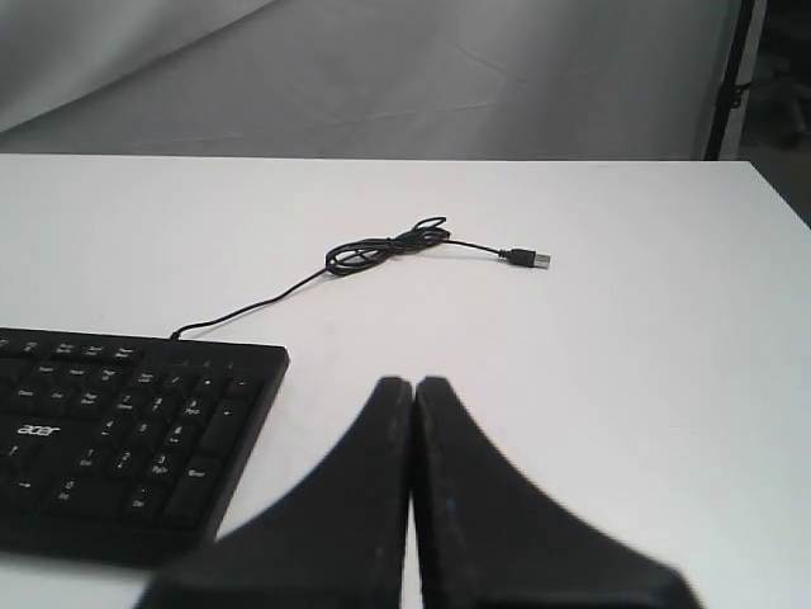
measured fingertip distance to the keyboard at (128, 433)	0.226 meters
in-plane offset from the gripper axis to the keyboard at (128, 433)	left: 0.131 meters and down: 0.099 meters
